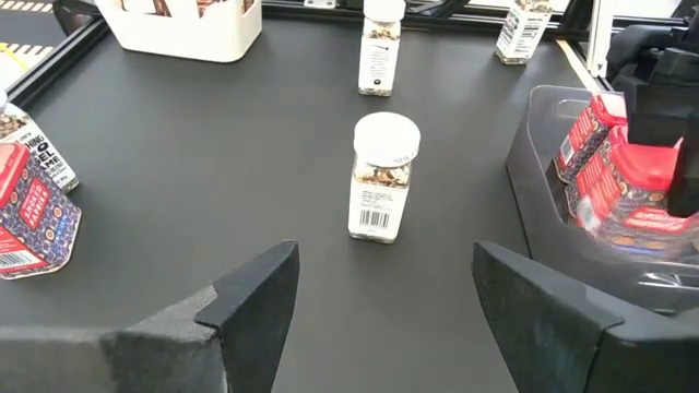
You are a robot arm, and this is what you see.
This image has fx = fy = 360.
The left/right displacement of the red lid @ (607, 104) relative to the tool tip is 21.9cm right.
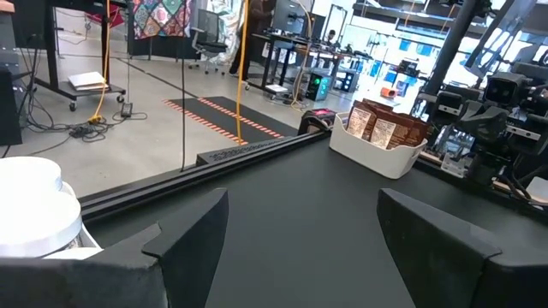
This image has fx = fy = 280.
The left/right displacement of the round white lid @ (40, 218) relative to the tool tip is 13.5cm left.
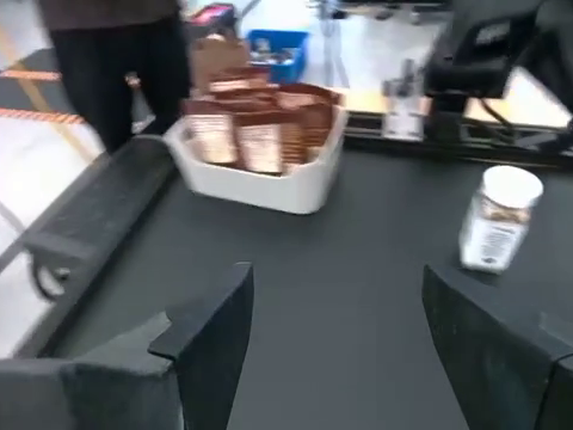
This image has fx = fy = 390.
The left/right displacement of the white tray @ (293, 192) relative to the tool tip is 2.2cm left.
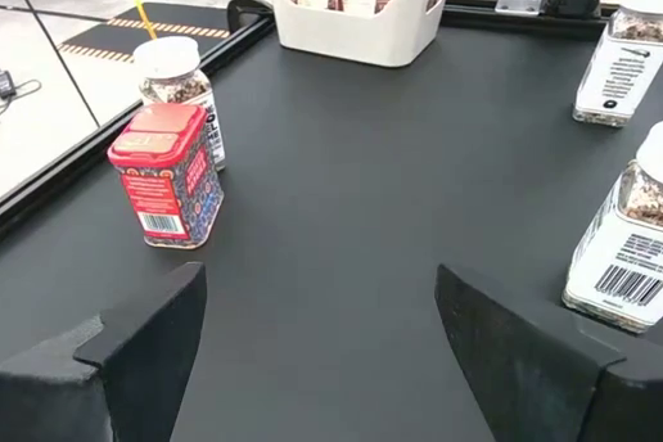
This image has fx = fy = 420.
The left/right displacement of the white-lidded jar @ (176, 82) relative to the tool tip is 8.5cm left.
